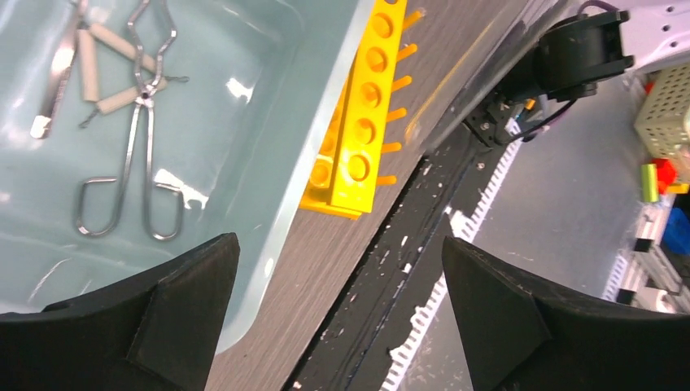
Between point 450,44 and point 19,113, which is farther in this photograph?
point 450,44

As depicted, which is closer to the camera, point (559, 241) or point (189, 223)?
point (189, 223)

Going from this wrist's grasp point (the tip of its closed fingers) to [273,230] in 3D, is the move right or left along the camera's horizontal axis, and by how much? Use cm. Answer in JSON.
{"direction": "left", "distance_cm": 3.8}

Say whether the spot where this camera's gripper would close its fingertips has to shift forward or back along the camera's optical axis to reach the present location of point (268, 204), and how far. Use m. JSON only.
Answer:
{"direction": "forward", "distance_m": 0.073}

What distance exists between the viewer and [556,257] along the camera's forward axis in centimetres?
57.0

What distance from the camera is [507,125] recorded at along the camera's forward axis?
0.51 m

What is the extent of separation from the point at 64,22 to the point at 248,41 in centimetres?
14.1

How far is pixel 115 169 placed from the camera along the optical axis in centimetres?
28.4

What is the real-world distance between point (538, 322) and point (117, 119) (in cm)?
32.3

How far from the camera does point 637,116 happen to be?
0.70 m

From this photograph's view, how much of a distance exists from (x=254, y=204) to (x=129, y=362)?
180 millimetres

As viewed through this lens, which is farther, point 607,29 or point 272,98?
point 607,29

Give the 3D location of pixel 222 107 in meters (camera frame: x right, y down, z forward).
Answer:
(-0.113, -0.082, 0.324)

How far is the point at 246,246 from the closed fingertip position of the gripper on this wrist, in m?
0.10

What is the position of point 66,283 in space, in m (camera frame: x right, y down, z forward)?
(-0.150, 0.047, 0.187)

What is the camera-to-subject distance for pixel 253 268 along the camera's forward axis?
0.20 metres

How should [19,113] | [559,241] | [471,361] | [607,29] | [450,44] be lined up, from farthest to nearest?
1. [559,241]
2. [450,44]
3. [607,29]
4. [19,113]
5. [471,361]

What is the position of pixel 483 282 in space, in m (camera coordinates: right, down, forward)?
(0.041, 0.026, 0.104)

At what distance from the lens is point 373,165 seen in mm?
298

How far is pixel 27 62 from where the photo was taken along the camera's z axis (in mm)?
254

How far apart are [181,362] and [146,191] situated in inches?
9.27

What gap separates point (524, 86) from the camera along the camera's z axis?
1.499 ft

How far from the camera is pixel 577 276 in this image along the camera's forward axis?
1.964 feet

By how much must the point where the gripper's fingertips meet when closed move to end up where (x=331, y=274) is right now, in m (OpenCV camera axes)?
(-0.011, 0.067, 0.232)

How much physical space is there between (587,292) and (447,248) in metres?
0.63

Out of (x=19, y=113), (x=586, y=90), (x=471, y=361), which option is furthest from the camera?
(x=586, y=90)

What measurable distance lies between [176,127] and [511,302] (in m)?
0.30
